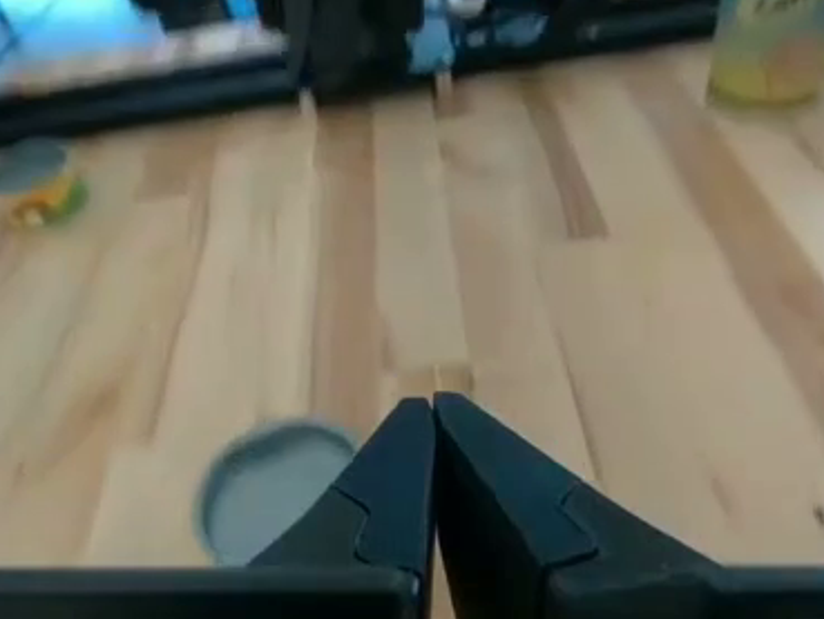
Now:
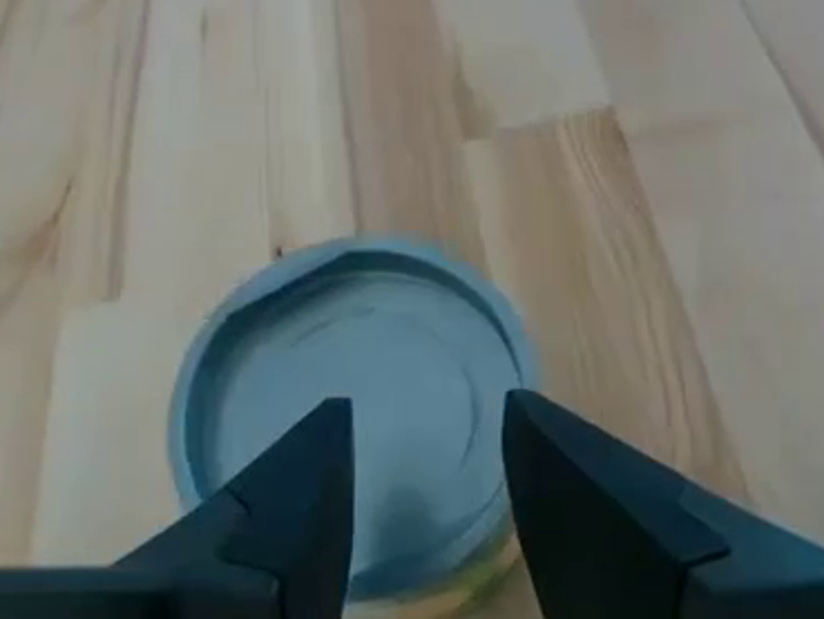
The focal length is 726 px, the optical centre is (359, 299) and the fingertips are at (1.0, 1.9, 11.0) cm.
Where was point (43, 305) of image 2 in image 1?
[100, 443]
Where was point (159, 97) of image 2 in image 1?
[197, 318]
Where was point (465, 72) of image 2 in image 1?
[389, 330]
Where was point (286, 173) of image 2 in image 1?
[272, 374]
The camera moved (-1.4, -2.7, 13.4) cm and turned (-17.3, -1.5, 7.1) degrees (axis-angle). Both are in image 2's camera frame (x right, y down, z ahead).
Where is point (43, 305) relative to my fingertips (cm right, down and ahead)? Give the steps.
Match in image 1: (100, 443)
Lens distortion: small
Without the rotation = (100, 443) rotated by (17.3, 1.5, -7.1) degrees = (132, 251)
Disparity in x = 132 - 43 = 89 px
Pixels from centre = 132 - 359 = -227 px
Depth = (focal length * move right - pixels from centre * move ahead) / disparity = (726 * (-1.4) - (-227) * 13.4) / 89 = (-1016.4 - (-3041.8)) / 89 = 2025.4 / 89 = 22.8 cm
Right of the camera = (x - centre x) * depth / focal length = (43 - 359) * 22.8 / 726 = -9.9 cm
Down from the camera = (y - centre y) * depth / focal length = (305 - 299) * 22.8 / 726 = 0.2 cm
Offset = (right, down, depth) - fingertips = (-9.9, 0.2, 22.8) - (1.0, 1.9, 11.0) = (-10.9, -1.7, 11.8) cm
Between the fingers? no
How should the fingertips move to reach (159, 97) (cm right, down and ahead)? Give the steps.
Match in image 1: (197, 318)
Lens distortion: small
Without the rotation = (197, 318) rotated by (17.3, 1.5, -7.1) degrees = (201, 114)
Disparity in x = 201 - 159 = 42 px
Pixels from centre = 201 - 359 = -158 px
Depth = (focal length * move right - pixels from centre * move ahead) / disparity = (726 * (-1.4) - (-158) * 13.4) / 42 = (-1016.4 - (-2117.2)) / 42 = 1100.8 / 42 = 26.2 cm
Right of the camera = (x - centre x) * depth / focal length = (159 - 359) * 26.2 / 726 = -7.2 cm
Down from the camera = (y - centre y) * depth / focal length = (97 - 299) * 26.2 / 726 = -7.3 cm
Offset = (right, down, depth) - fingertips = (-7.2, -7.3, 26.2) - (1.0, 1.9, 11.0) = (-8.2, -9.2, 15.2) cm
Between the fingers? no
